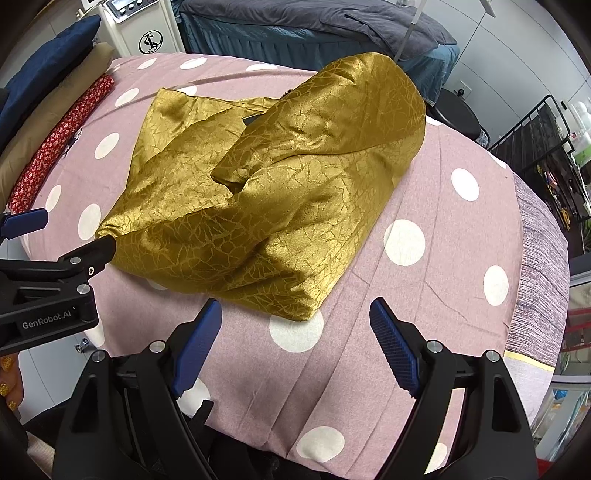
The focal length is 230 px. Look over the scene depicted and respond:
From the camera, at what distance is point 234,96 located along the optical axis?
373mm

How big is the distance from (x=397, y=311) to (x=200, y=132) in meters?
0.344

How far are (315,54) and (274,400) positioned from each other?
3.463ft

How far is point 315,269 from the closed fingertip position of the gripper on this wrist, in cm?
8.2

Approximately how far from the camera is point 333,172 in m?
0.168

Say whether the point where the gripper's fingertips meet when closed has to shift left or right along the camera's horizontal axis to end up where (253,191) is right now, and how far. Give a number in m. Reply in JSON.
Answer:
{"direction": "left", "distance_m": 0.027}

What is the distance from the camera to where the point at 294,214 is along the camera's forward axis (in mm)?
179

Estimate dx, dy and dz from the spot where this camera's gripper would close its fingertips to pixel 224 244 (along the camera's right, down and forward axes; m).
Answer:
(-0.051, -0.034, 0.027)

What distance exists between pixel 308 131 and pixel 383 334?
0.137 meters

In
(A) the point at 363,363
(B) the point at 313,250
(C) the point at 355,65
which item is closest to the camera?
(C) the point at 355,65

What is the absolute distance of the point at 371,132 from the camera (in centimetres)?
16.6

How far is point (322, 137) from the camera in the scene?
150mm

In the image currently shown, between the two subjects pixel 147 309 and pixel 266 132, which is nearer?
pixel 266 132

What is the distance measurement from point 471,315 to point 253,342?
0.322m

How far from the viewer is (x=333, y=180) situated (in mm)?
172

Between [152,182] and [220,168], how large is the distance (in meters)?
0.132

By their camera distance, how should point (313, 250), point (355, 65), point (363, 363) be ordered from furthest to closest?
1. point (363, 363)
2. point (313, 250)
3. point (355, 65)

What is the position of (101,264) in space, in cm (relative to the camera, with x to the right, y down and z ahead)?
(-11.9, 1.5, 10.1)

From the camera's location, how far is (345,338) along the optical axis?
268 mm

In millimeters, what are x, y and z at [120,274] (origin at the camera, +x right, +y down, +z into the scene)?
(-270, 52, 274)

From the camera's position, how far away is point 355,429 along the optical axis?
22.4 cm

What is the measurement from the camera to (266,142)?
0.149 m

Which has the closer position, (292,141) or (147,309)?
(292,141)

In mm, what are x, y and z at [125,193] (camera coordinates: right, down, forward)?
(-223, -63, 234)

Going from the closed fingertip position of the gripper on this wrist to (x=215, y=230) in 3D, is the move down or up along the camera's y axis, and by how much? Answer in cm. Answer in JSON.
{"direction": "up", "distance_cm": 4.3}

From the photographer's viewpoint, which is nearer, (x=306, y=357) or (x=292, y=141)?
(x=292, y=141)

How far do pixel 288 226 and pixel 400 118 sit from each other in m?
0.148
